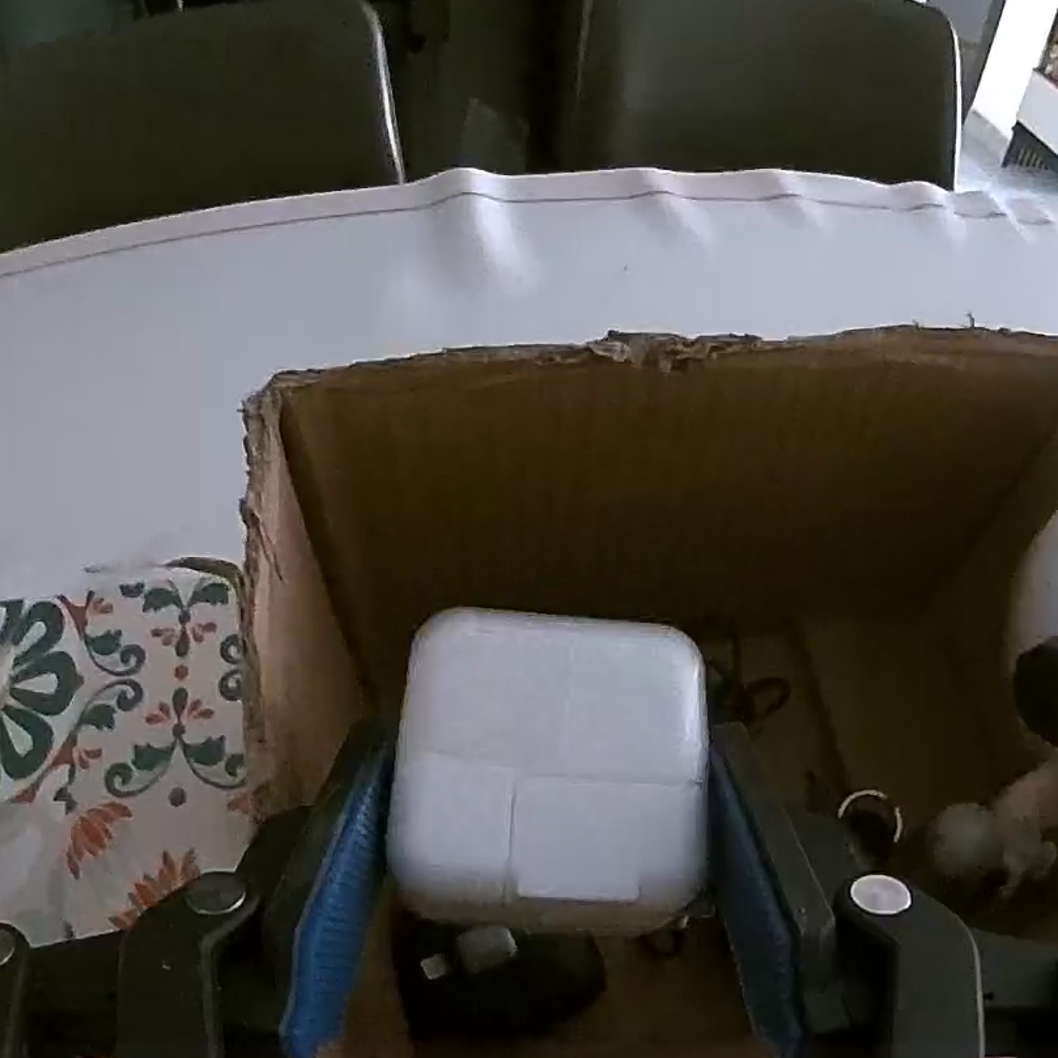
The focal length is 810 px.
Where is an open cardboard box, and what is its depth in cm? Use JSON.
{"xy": [662, 438], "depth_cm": 19.0}
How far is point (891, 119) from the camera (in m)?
0.642
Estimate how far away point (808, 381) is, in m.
0.182
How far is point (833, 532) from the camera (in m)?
0.241
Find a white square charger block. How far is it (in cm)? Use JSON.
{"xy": [551, 765], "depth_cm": 10.1}
